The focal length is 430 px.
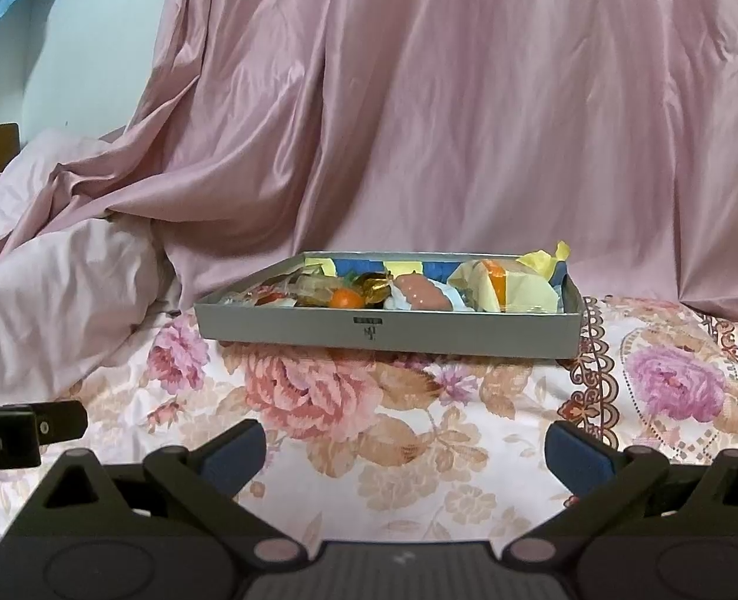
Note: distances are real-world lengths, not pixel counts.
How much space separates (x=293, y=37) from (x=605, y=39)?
46.5 centimetres

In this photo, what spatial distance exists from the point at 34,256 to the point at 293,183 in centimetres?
35.7

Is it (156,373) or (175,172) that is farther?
(175,172)

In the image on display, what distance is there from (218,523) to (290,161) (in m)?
0.563

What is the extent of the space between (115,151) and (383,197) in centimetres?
42.7

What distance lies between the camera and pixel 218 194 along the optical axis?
0.519m

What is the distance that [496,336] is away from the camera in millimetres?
311

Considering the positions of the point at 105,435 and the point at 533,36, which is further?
the point at 533,36

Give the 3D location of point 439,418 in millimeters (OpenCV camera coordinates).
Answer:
(57, 98, 347)

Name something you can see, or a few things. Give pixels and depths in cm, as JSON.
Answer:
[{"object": "floral bedspread", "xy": [377, 475], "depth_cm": 30.2}, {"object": "snacks", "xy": [400, 290], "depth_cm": 38.1}, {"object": "pink curtain", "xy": [459, 116], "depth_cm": 59.7}, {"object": "shallow grey box", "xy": [389, 331], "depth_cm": 33.5}]

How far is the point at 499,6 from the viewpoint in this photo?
501 mm

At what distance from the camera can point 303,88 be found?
21.91 inches

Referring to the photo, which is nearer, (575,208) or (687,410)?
(687,410)

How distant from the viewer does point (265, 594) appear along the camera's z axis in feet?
0.148

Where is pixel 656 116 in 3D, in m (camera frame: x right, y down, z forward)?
(0.441, -0.295, 0.529)

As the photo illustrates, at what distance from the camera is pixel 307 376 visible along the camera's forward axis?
15.39 inches

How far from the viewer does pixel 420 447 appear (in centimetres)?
32.4

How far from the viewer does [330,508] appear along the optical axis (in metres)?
0.275
